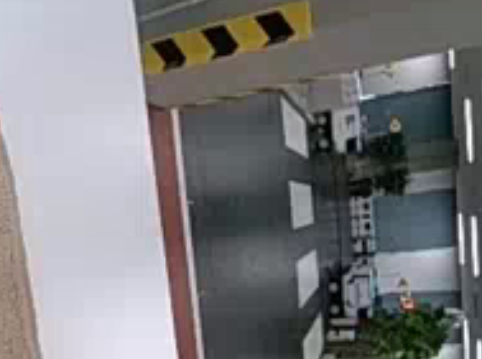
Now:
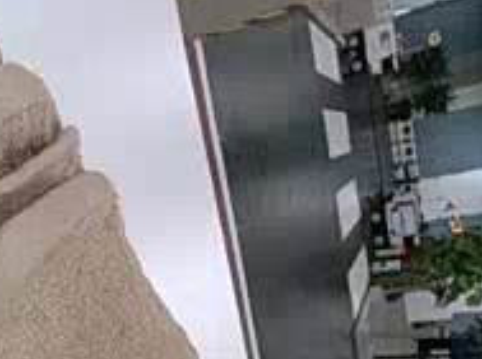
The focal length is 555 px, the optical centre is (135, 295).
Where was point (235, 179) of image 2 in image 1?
[201, 243]
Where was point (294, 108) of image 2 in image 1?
[263, 178]
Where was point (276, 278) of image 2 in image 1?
[233, 341]
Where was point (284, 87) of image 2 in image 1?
[254, 158]
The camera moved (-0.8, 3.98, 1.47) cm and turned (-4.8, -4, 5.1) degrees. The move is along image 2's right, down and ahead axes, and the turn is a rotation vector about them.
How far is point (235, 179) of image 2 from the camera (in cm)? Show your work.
Same point in image 1: (201, 243)
Lens distortion: small
With the camera's turn undone = (201, 243) rotated by (4.8, 4, -5.1) degrees = (235, 187)
Parallax in y = 187 − 179 = 8 px, too small to triangulate
Depth ≈ 292.9 cm
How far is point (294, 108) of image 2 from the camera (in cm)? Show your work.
Same point in image 1: (263, 178)
Lens distortion: small
With the camera's turn undone = (263, 178) rotated by (4.8, 4, -5.1) degrees = (294, 113)
Parallax in y = 113 − 108 = 5 px, too small to triangulate
Depth ≈ 423.3 cm
